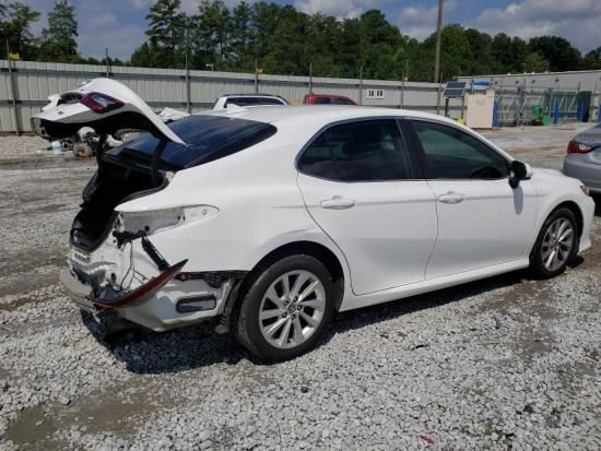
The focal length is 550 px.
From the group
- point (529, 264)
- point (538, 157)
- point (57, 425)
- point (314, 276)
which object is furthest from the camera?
point (538, 157)

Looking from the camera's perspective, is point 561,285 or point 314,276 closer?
point 314,276

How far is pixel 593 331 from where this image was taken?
422cm

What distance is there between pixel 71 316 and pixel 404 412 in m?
2.65

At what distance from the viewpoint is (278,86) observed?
22.9 m

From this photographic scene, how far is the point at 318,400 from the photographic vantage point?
3.21 meters

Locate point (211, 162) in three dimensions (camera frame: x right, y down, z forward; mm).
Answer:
(-535, -381, 3336)

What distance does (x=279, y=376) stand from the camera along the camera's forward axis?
3.47 meters

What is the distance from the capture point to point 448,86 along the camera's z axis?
78.5 ft

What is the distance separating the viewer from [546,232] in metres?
5.06

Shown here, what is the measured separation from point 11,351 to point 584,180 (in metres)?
7.25

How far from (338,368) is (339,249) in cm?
77

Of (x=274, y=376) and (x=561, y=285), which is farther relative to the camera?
(x=561, y=285)

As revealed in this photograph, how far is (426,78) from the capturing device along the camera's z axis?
50.7 meters

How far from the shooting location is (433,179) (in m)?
4.18

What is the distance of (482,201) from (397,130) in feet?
3.06

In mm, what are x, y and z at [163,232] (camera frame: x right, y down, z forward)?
(-754, 36, 3050)

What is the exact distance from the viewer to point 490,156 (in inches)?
182

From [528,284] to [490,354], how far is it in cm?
166

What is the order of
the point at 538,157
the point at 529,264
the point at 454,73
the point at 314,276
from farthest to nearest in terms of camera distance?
the point at 454,73, the point at 538,157, the point at 529,264, the point at 314,276

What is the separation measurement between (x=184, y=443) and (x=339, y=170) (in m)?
1.94

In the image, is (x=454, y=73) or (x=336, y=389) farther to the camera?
(x=454, y=73)

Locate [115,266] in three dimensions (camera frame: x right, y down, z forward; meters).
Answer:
(-1.08, 0.24, 3.24)
